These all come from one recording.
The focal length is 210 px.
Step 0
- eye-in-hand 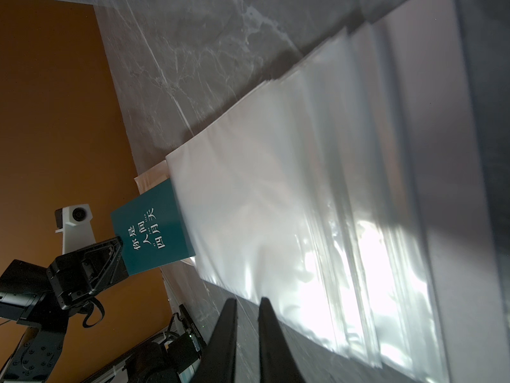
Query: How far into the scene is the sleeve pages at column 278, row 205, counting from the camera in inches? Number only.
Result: 5.2
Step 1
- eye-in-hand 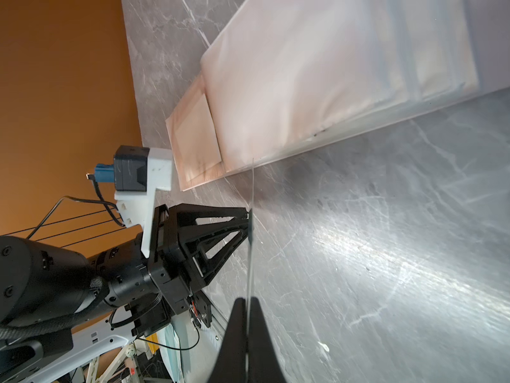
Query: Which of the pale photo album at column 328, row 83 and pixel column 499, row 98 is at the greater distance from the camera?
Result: pale photo album at column 328, row 83
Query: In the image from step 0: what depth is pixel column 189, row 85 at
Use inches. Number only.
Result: 8.3
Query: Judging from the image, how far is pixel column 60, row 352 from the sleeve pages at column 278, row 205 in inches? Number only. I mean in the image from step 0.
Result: 17.9
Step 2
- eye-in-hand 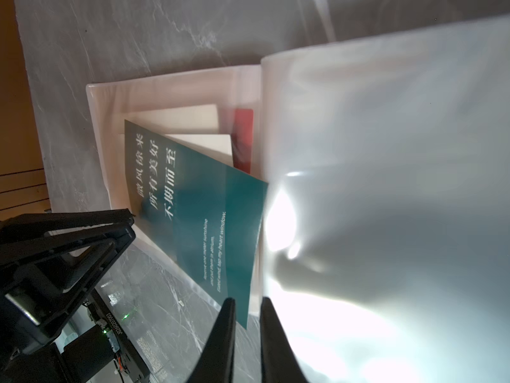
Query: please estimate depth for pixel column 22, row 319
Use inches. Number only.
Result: 4.9
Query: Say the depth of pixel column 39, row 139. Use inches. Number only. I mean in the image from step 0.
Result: 19.1
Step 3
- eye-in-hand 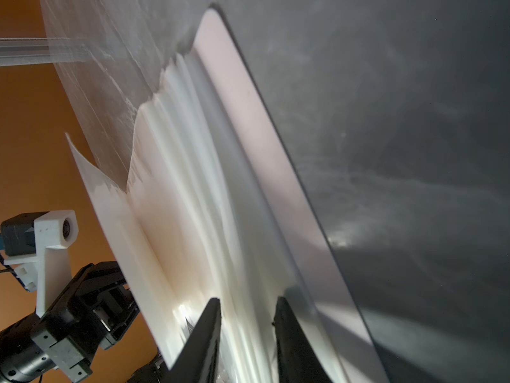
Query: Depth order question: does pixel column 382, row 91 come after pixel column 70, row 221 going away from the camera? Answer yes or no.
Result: no
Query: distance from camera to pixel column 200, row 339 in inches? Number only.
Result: 2.8
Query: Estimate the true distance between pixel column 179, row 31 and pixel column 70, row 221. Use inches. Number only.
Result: 9.6
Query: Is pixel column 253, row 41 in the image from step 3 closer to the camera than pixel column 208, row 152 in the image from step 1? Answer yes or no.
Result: yes
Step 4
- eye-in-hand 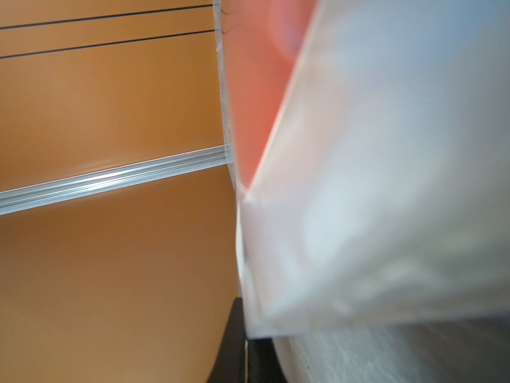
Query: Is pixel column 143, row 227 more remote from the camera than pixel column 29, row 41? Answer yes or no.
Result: yes
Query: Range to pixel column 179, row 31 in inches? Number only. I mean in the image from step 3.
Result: 3.3
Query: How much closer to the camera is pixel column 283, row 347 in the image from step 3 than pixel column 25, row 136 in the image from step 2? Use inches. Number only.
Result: 12.0
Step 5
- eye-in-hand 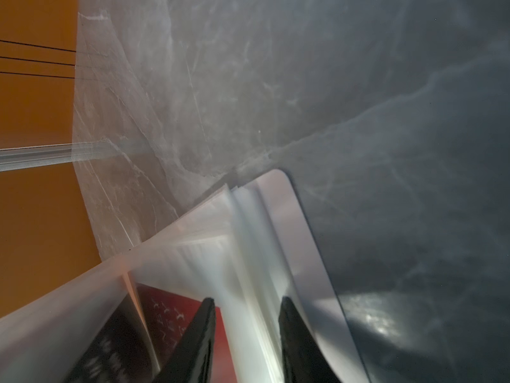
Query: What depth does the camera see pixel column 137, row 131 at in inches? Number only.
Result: 7.6
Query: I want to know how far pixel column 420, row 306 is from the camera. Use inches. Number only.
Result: 2.5
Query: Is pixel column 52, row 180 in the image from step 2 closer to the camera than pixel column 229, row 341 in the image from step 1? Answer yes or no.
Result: no
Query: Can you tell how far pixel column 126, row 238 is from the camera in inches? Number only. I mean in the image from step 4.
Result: 22.2
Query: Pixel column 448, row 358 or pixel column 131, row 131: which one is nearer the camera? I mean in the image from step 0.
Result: pixel column 448, row 358
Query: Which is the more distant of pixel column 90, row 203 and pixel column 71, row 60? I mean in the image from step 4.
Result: pixel column 90, row 203
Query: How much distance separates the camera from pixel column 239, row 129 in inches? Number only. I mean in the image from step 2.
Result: 4.4
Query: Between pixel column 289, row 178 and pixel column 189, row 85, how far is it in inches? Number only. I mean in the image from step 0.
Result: 6.0
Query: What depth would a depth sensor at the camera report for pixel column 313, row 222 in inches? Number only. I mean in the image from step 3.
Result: 2.8
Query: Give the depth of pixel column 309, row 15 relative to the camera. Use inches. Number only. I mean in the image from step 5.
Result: 2.6
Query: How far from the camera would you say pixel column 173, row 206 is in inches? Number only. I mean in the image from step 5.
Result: 6.7
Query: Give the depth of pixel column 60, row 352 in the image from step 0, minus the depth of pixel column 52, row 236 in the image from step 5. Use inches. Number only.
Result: -9.5
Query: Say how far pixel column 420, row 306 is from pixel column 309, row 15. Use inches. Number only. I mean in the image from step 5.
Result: 3.5
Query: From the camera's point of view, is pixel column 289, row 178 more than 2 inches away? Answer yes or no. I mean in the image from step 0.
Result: yes
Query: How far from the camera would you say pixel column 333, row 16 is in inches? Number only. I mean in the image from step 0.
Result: 3.6
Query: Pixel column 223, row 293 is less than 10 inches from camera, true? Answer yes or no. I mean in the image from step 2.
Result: yes
